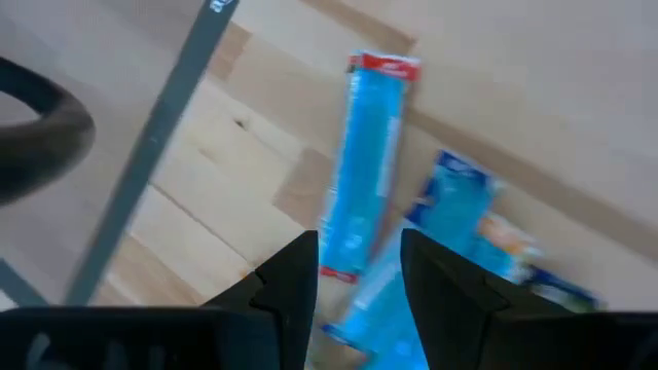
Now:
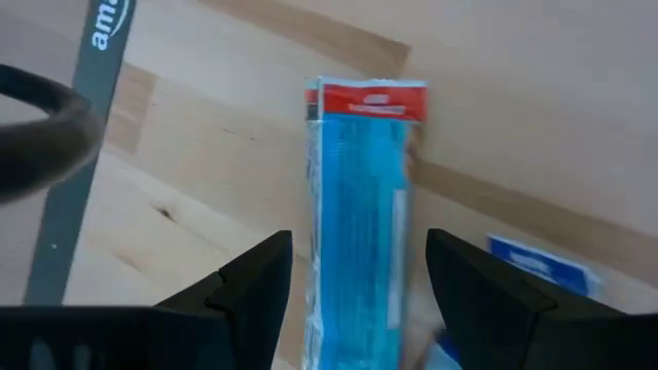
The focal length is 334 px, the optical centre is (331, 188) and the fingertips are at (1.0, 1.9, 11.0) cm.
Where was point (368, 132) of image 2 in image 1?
[382, 83]
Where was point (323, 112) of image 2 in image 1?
[360, 66]
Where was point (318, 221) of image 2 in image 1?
[344, 132]
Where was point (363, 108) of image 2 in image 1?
[382, 70]
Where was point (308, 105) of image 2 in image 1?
[351, 62]
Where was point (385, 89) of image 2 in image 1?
[396, 61]
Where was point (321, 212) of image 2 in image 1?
[347, 130]
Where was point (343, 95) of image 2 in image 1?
[372, 61]
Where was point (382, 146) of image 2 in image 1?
[389, 91]
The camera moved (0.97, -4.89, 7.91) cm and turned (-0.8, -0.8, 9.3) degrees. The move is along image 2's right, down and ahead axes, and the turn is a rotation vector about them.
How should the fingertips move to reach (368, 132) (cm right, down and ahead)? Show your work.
Match in image 1: (382, 83)
Lens distortion: small
Corrected for the turn = (382, 83) rotated by (0.8, 0.8, -9.3) degrees = (369, 70)
Parallax in y = 70 - 132 = -62 px
Pixels from centre = 70 - 188 = -118 px
Depth = (focal length * move down - pixels from centre * move ahead) / parallax = (334 * (-4.89) - (-118) * 7.91) / (-62) = (-1633.26 - (-933.38)) / (-62) = -699.88 / (-62) = 11.3 cm
Right of the camera = (x - centre x) * depth / focal length = (368 - 331) * 11.3 / 334 = 1.3 cm
Down from the camera = (y - centre y) * depth / focal length = (132 - 188) * 11.3 / 334 = -1.9 cm
Offset = (right, down, depth) - fingertips = (1.3, -1.9, 11.3) - (1.0, 1.9, 11.0) = (0.3, -3.8, 0.3) cm
Would closing now pinch that exact spot? no
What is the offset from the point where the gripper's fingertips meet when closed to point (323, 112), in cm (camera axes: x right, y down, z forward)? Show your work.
Match in image 1: (360, 66)
Lens distortion: small
Corrected for the turn = (360, 66) rotated by (0.8, 0.8, -9.3) degrees = (344, 57)
Parallax in y = 57 - 112 = -55 px
Pixels from centre = 57 - 188 = -131 px
Depth = (focal length * move down - pixels from centre * move ahead) / parallax = (334 * (-4.89) - (-131) * 7.91) / (-55) = (-1633.26 - (-1036.21)) / (-55) = -597.05 / (-55) = 10.9 cm
Right of the camera = (x - centre x) * depth / focal length = (323 - 331) * 10.9 / 334 = -0.3 cm
Down from the camera = (y - centre y) * depth / focal length = (112 - 188) * 10.9 / 334 = -2.5 cm
Offset = (right, down, depth) - fingertips = (-0.3, -2.5, 10.9) - (1.0, 1.9, 11.0) = (-1.3, -4.4, -0.1) cm
Would closing now pinch that exact spot? no
